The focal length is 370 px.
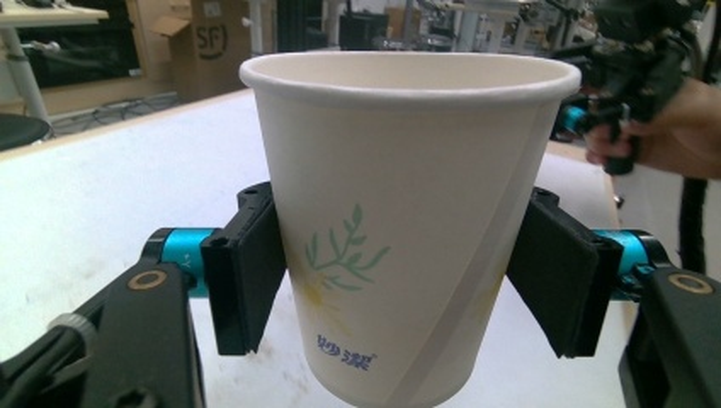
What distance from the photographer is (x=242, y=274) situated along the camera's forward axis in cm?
7.4

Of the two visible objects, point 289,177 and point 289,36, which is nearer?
point 289,177

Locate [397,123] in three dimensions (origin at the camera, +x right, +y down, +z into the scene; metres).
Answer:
(0.006, -0.012, 0.057)

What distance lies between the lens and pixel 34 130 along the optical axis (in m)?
0.92

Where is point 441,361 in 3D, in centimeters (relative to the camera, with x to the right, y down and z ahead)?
(1.8, 3.6, 8.5)

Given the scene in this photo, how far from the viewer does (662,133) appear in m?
0.28

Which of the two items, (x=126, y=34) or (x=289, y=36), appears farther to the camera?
(x=126, y=34)

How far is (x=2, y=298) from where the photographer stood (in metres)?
0.20

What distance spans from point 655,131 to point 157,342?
1.123 feet

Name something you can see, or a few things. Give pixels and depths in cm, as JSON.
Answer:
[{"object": "cup", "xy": [400, 223], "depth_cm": 6.6}]

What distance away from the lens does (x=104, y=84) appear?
2.30 meters

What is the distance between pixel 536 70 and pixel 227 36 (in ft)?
8.71

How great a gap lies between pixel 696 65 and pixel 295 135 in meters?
0.31

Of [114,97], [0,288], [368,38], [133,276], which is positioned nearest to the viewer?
[133,276]

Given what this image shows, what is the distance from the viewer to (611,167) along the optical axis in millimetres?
317

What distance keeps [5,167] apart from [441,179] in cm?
42.1

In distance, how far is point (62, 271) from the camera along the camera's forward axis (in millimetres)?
224

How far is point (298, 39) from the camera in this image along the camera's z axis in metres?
1.34
